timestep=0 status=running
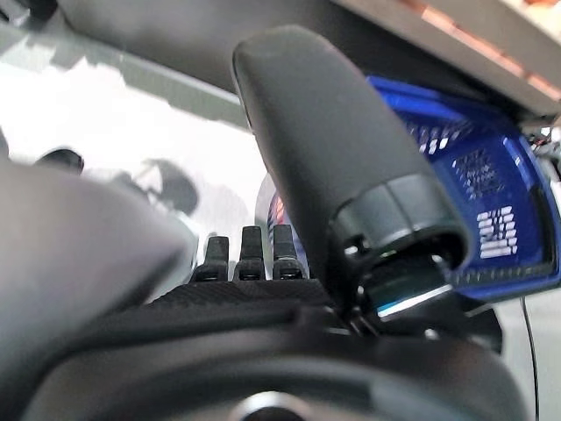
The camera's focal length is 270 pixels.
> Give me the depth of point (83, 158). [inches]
20.6
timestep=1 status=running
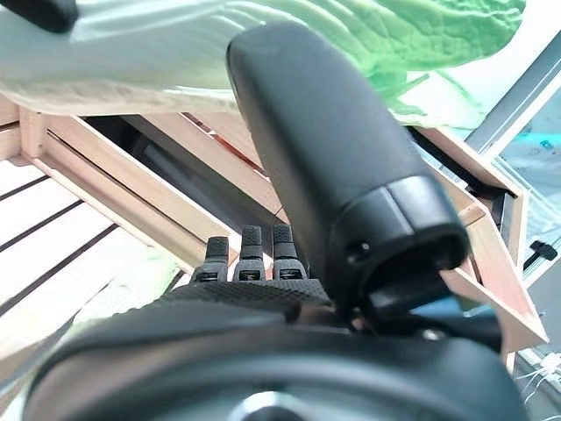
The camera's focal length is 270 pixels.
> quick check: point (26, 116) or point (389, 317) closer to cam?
point (389, 317)
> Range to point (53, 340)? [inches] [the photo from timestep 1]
13.2
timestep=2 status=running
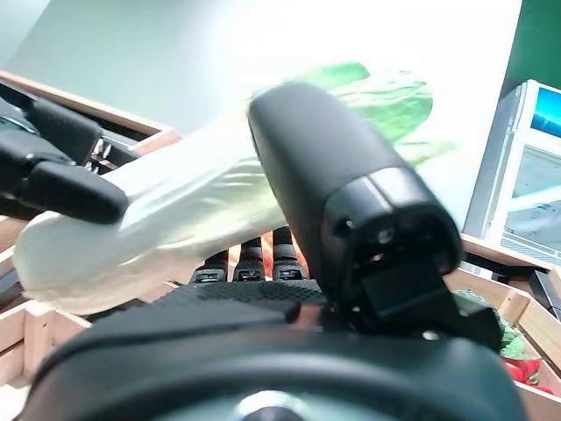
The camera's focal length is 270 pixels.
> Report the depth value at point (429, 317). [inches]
2.1
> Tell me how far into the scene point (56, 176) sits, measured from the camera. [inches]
4.8
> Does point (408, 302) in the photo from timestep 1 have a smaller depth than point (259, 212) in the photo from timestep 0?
Yes
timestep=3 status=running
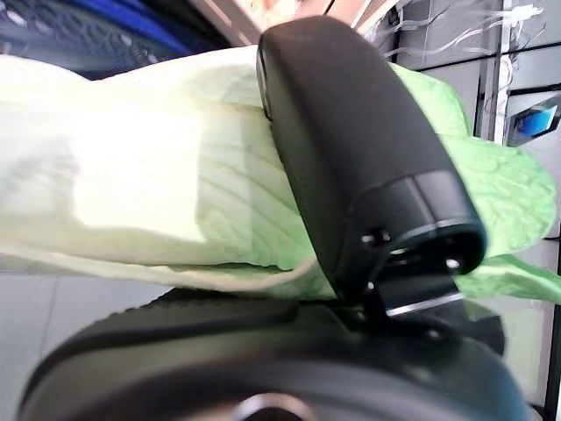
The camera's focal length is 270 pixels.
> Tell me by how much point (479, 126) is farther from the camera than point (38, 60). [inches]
28.4
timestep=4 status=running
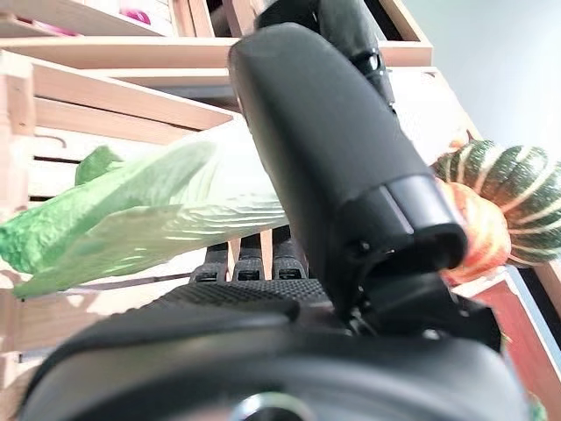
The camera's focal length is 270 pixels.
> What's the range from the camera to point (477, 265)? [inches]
13.1
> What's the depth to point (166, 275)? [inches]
17.1
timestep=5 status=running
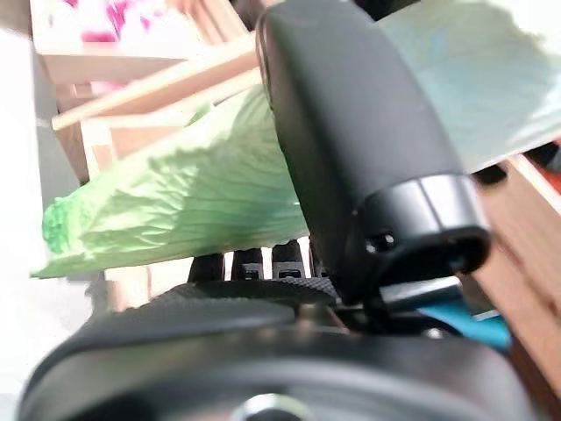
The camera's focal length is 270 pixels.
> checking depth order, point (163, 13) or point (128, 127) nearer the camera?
point (128, 127)
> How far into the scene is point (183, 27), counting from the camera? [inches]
28.6
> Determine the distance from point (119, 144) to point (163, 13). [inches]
17.6
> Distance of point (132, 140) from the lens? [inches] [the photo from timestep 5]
16.1
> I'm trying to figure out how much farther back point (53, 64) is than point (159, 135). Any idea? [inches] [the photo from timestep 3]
12.3
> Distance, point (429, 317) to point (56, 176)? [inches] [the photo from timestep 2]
6.0
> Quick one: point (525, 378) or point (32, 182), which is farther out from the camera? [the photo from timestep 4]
point (525, 378)
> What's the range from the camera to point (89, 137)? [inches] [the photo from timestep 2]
8.1
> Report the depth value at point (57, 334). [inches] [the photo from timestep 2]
16.5
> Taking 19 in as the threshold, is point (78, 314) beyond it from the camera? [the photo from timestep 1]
No
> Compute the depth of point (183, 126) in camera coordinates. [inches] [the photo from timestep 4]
20.4
